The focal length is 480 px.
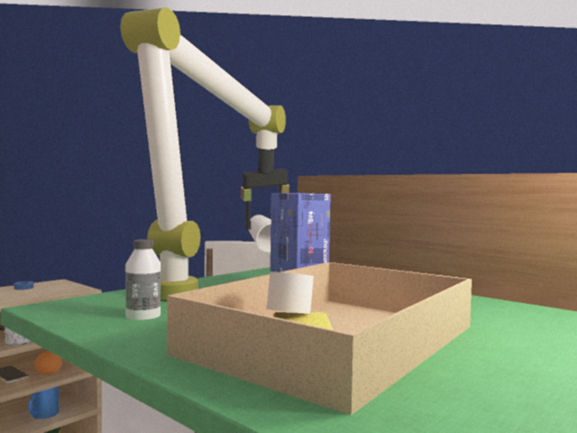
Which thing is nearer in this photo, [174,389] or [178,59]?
[174,389]

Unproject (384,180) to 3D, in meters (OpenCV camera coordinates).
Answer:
(0.240, -0.089, 1.210)

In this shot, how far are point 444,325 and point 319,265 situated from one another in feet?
0.895

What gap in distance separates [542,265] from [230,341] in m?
0.725

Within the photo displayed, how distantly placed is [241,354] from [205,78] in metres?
0.614

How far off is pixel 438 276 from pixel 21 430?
145.7 cm

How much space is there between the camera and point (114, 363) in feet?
1.884

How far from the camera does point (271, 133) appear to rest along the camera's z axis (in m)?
1.221

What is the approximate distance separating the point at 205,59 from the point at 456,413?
75.7 centimetres

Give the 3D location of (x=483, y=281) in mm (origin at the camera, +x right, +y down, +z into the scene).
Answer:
(425, 142, 1055)

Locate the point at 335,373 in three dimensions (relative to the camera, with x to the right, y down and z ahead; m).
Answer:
(0.045, 0.149, 0.458)

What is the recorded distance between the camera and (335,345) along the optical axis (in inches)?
18.01

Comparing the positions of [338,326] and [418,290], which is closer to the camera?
[338,326]

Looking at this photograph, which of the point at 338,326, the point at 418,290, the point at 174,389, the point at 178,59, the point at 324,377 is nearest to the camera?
the point at 324,377

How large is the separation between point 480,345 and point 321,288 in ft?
0.991

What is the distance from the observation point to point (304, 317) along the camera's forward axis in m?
0.636

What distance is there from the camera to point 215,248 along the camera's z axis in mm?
2089

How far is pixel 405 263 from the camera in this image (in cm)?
117.9

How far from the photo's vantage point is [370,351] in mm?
477

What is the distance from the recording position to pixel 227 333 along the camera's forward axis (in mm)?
541

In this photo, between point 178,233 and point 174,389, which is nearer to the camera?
point 174,389

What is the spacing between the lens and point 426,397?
1.615 ft

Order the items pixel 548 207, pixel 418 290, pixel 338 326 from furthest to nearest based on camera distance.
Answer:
pixel 548 207 > pixel 418 290 > pixel 338 326
